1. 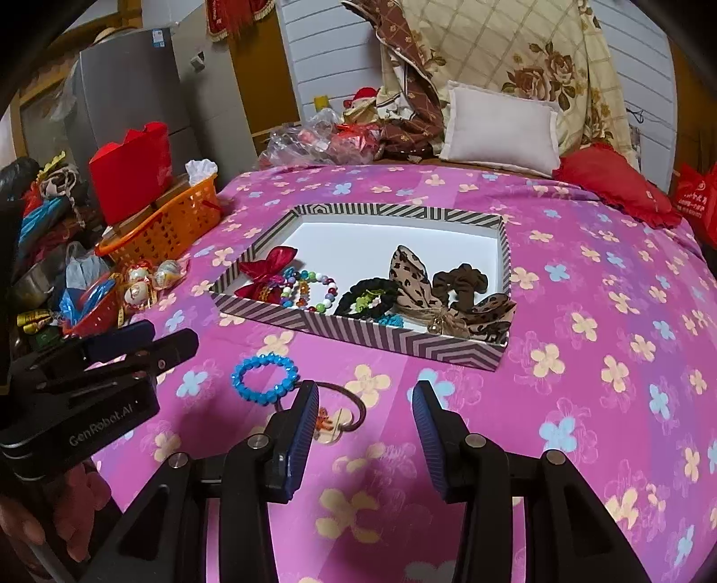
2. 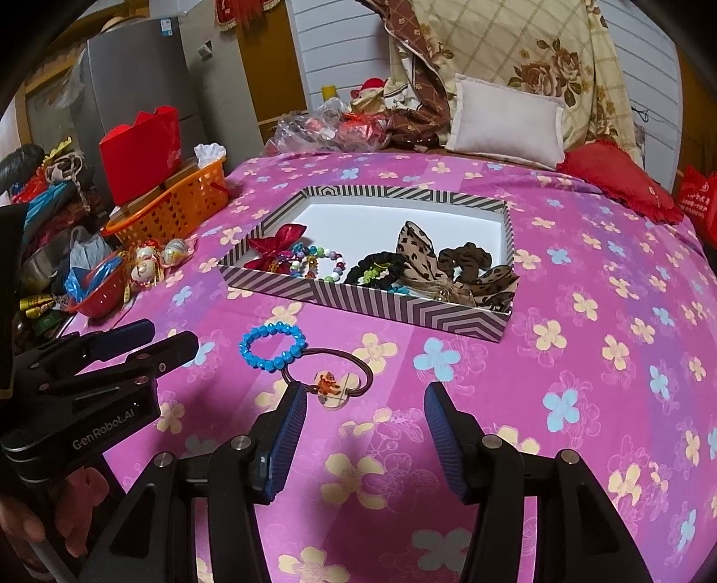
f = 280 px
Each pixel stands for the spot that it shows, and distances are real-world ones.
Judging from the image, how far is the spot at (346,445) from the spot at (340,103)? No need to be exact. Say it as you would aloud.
one thousand one hundred twenty-six millimetres
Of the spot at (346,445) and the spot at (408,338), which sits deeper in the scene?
the spot at (408,338)
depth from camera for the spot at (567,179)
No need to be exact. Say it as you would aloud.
four hundred twenty-four millimetres
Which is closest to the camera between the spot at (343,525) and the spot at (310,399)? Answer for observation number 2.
the spot at (343,525)
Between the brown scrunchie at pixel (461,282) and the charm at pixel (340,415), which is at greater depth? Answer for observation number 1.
the brown scrunchie
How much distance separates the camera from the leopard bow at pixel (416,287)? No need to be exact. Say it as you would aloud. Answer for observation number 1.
two hundred sixty millimetres
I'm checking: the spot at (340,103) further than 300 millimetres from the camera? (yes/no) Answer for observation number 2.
yes
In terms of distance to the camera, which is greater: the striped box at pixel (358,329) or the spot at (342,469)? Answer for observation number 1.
the striped box at pixel (358,329)
